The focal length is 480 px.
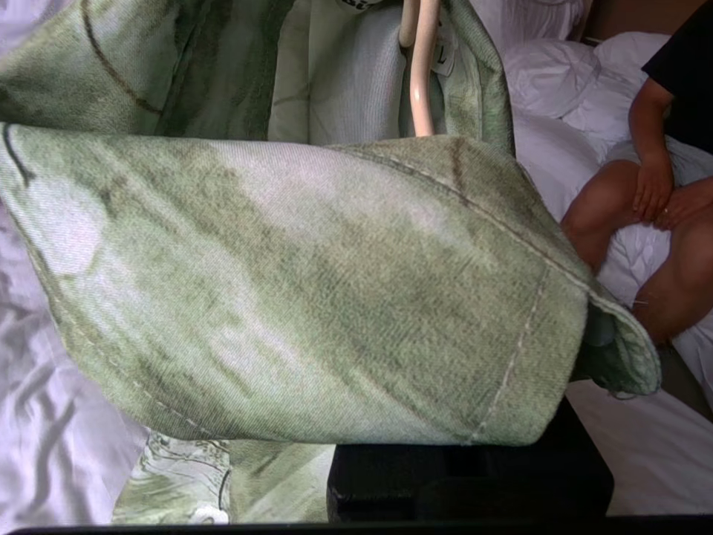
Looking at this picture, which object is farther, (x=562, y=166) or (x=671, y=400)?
(x=562, y=166)

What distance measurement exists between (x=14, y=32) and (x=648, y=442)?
1045 mm

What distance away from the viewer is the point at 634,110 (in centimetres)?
122.7

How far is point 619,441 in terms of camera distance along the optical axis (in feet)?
1.791

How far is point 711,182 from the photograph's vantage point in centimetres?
103.7

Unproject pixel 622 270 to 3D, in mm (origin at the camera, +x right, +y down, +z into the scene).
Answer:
(705, 9, 1217)

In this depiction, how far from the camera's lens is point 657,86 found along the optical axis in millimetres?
1169

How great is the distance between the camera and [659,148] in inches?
45.01

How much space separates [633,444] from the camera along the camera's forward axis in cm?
54.4

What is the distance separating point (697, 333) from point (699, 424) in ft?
2.064

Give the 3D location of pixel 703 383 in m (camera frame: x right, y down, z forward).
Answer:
(0.837, 0.281, 1.087)

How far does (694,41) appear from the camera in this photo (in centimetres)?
104.9

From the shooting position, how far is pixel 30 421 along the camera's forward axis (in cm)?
46.3

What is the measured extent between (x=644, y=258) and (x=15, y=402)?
1.265 metres

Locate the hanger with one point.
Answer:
(423, 75)

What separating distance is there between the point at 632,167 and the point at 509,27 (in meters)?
0.747

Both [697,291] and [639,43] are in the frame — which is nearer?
[697,291]

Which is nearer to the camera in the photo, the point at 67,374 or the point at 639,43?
the point at 67,374
